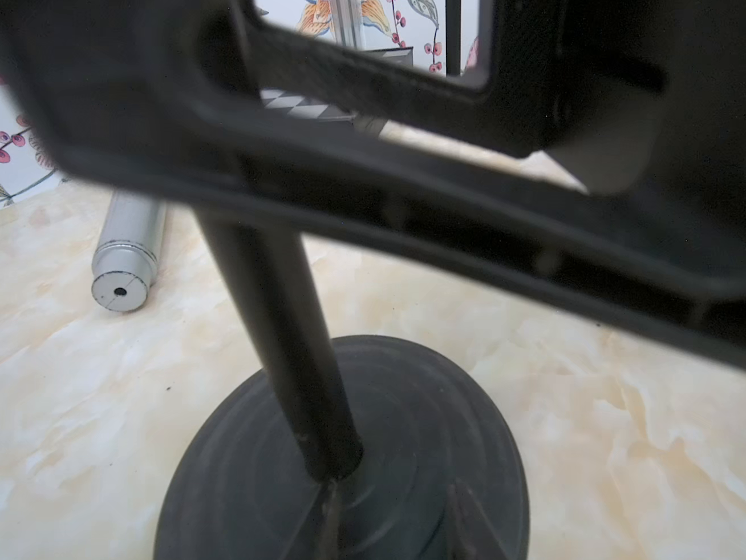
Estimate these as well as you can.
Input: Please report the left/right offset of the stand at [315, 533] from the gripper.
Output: left: 1.6 centimeters
